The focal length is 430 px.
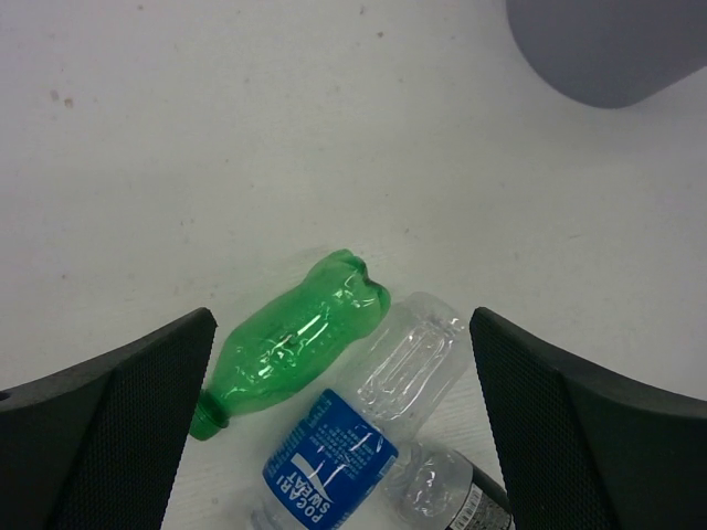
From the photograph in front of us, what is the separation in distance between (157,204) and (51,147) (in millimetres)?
86

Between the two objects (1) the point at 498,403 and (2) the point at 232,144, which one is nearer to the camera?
(1) the point at 498,403

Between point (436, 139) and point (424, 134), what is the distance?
0.012m

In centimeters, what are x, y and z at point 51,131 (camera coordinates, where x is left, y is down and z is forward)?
(22.8, -10.1, 31.4)

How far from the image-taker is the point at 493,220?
1.233ft

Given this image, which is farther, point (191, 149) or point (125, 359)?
point (191, 149)

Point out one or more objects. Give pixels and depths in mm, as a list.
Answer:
- green plastic bottle (293, 343): 275 mm

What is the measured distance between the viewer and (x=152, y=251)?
12.38 inches

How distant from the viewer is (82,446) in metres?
0.078

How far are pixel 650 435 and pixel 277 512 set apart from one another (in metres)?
0.254

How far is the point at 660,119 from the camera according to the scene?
0.436m

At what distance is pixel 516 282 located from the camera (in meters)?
0.370

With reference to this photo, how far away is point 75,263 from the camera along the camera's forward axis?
302mm

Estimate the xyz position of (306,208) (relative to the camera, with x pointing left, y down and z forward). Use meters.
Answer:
(0.043, -0.048, 0.343)

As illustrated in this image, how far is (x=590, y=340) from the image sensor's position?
0.376 meters

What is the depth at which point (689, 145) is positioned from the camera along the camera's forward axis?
1.439 ft

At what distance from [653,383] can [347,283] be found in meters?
0.305

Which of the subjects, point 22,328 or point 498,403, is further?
point 22,328
